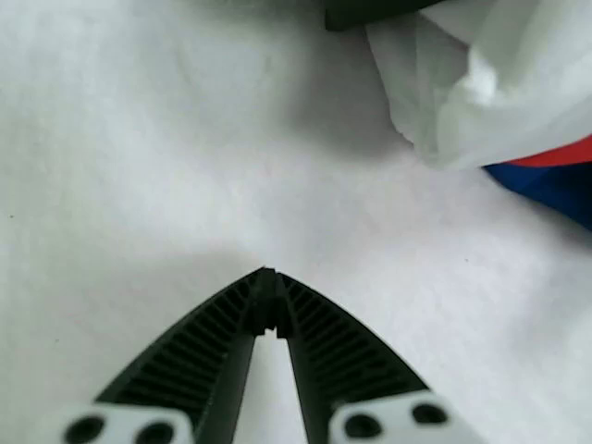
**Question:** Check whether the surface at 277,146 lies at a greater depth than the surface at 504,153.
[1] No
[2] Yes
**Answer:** 2

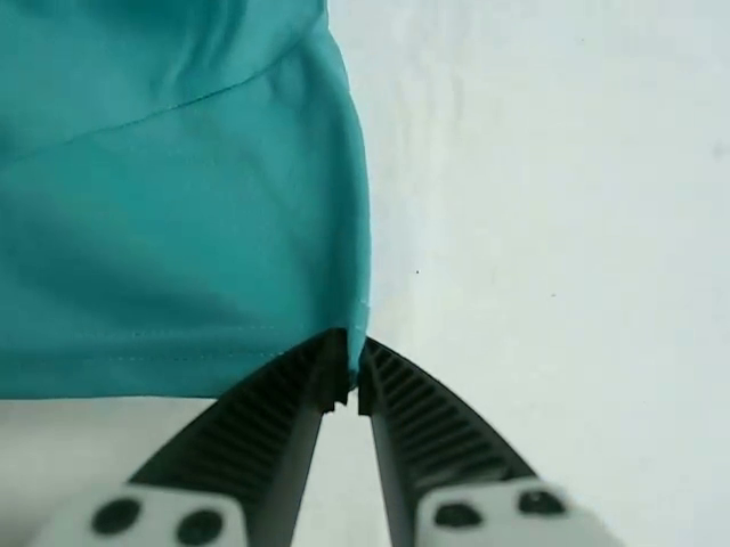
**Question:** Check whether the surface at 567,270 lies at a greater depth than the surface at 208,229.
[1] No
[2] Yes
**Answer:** 2

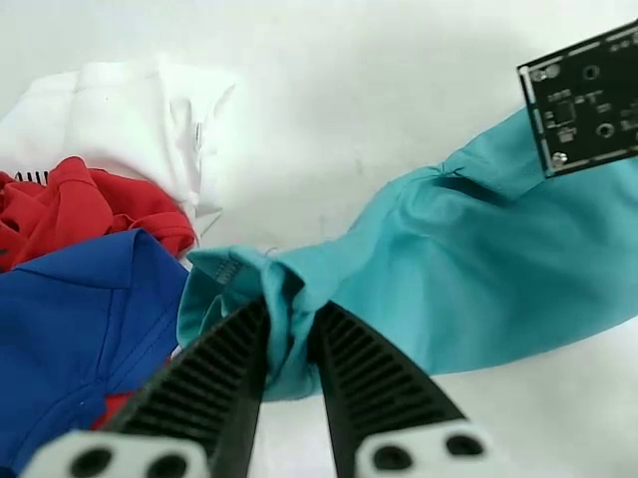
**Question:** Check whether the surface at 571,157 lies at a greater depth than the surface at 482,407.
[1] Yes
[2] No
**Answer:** 2

